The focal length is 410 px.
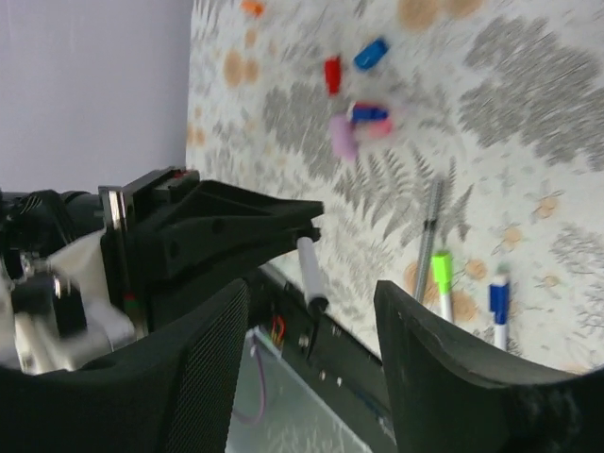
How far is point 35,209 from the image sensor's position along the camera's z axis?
0.212 metres

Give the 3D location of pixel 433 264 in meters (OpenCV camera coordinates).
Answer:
(0.120, 0.035, 0.368)

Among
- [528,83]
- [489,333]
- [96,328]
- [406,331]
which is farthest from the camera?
[489,333]

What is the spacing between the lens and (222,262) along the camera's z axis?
22.0 cm

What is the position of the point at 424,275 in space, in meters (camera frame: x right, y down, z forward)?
(0.113, 0.045, 0.373)

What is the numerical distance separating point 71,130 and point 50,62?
9.4 cm

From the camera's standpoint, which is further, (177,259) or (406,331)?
(177,259)

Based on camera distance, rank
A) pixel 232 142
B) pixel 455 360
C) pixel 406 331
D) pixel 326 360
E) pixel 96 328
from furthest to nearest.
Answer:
pixel 232 142
pixel 326 360
pixel 96 328
pixel 406 331
pixel 455 360

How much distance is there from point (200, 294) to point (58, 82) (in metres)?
0.499

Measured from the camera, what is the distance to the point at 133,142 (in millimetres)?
665

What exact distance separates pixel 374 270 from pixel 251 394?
1.281 ft

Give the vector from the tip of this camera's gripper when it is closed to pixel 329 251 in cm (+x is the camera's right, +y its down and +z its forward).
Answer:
(2.9, 0.9, 32.1)

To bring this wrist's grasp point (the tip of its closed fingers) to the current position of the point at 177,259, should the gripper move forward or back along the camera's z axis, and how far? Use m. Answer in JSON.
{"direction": "forward", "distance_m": 0.040}

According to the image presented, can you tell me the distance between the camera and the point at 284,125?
484 millimetres

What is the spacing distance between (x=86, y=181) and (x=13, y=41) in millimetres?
210

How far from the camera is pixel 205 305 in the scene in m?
0.108

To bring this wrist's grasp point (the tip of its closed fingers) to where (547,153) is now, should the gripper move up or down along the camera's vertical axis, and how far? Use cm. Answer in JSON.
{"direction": "up", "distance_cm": 7.1}

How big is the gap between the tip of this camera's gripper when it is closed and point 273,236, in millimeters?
94

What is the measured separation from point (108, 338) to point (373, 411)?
0.404 metres

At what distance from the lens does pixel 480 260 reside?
1.092 feet

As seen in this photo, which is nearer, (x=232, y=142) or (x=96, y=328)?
(x=96, y=328)

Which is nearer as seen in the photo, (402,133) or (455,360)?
(455,360)

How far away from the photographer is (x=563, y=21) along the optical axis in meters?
0.256

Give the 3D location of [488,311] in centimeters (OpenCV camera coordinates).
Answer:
(15.7, 7.2, 33.6)

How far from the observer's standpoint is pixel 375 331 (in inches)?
17.43

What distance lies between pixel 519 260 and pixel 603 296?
59mm

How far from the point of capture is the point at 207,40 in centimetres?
56.9
